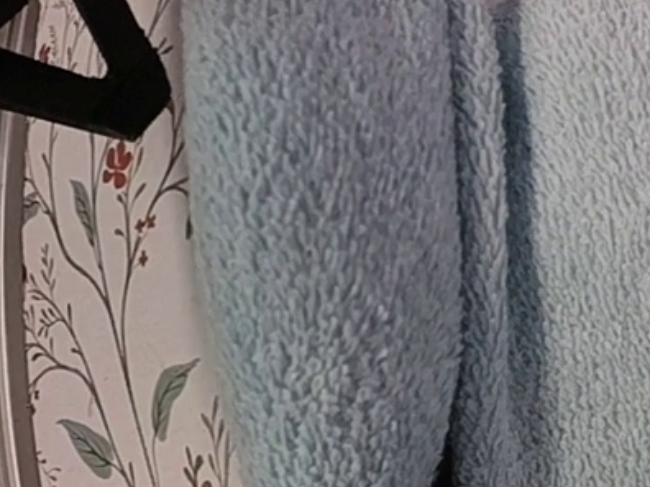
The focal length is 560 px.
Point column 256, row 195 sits 74 mm from the camera.
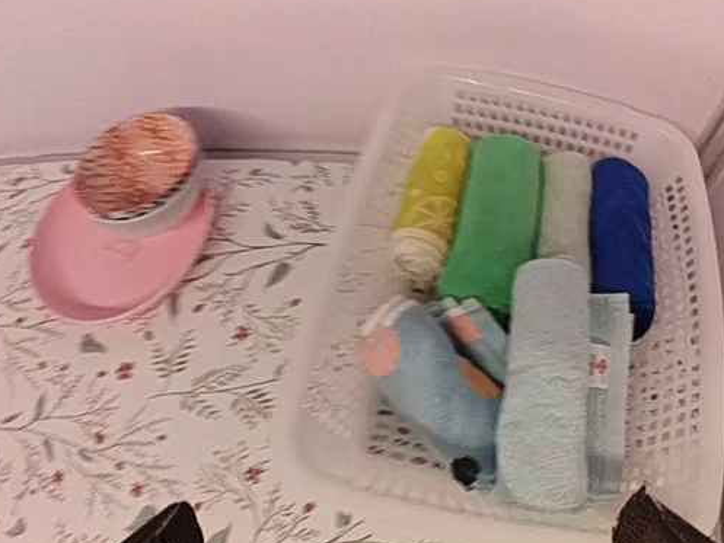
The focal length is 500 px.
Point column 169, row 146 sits 433 mm from the camera.
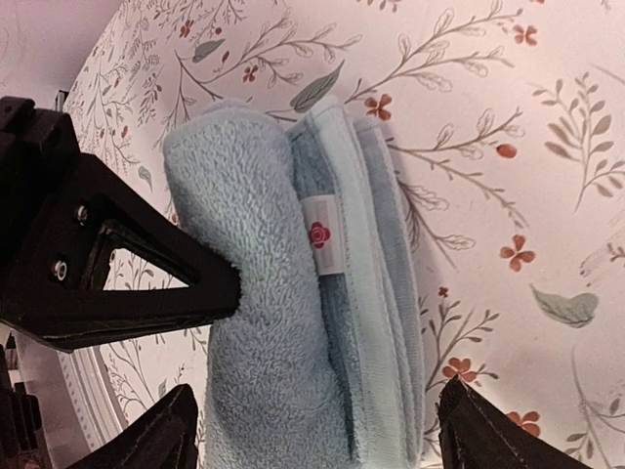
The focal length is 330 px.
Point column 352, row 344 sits 116 mm from the camera.
